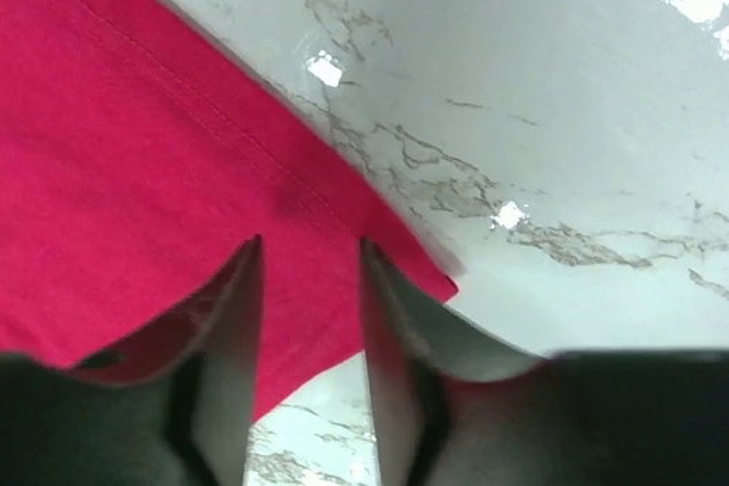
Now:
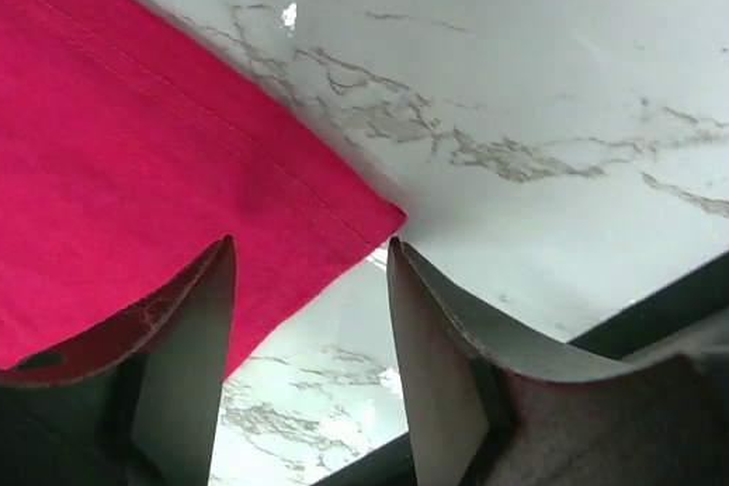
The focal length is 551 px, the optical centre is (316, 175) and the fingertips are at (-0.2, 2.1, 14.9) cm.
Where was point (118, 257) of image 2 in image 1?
[170, 294]
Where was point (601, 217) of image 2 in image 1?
[645, 306]
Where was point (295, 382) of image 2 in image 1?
[321, 434]
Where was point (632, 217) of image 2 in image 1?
[675, 309]
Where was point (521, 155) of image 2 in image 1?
[575, 241]
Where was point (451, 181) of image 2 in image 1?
[505, 258]
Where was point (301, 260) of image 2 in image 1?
[349, 316]
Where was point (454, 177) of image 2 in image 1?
[508, 254]
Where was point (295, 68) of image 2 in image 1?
[373, 140]
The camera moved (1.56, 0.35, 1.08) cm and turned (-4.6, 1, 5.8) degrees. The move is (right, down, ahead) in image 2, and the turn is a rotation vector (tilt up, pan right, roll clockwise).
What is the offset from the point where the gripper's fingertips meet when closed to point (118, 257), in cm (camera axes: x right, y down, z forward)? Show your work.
Match in image 1: (170, 294)
Lens distortion: small
With the camera's turn undone = (170, 294) rotated by (4.6, -1, -5.8) degrees = (172, 263)
Parallax in x = 172 − 118 = 54 px
Pixels from centre = 172 − 316 = -144 px
Depth = (focal length × move right − pixels from centre × move ahead) ÷ parallax = (551 × 1.56 − (-144) × 1.08) ÷ 54 = (859.56 − (-155.52)) ÷ 54 = 1015.08 ÷ 54 = 18.8 cm
Right of the camera = (x − centre x) × depth ÷ focal length = (118 − 316) × 18.8 ÷ 551 = -6.8 cm
Down from the camera = (y − centre y) × depth ÷ focal length = (257 − 175) × 18.8 ÷ 551 = 2.8 cm
From the fingertips = (right, down, depth) − fingertips = (-6.8, 2.8, 18.8) − (-0.2, 2.1, 14.9) = (-6.6, 0.7, 3.9) cm
Between the fingers? no
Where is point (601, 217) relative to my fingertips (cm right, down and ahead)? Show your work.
Match in image 1: (645, 306)
Lens distortion: small
With the camera's turn undone = (645, 306) rotated by (4.6, -1, -5.8) degrees = (637, 227)
Parallax in x = 637 − 601 = 36 px
Pixels from centre = 637 − 316 = 321 px
Depth = (focal length × move right − pixels from centre × move ahead) ÷ parallax = (551 × 1.56 − 321 × 1.08) ÷ 36 = (859.56 − 346.68) ÷ 36 = 512.88 ÷ 36 = 14.2 cm
Right of the camera = (x − centre x) × depth ÷ focal length = (601 − 316) × 14.2 ÷ 551 = 7.3 cm
Down from the camera = (y − centre y) × depth ÷ focal length = (217 − 175) × 14.2 ÷ 551 = 1.1 cm
From the fingertips = (right, down, depth) − fingertips = (7.3, 1.1, 14.2) − (-0.2, 2.1, 14.9) = (7.5, -1.0, -0.7) cm
Between the fingers? no
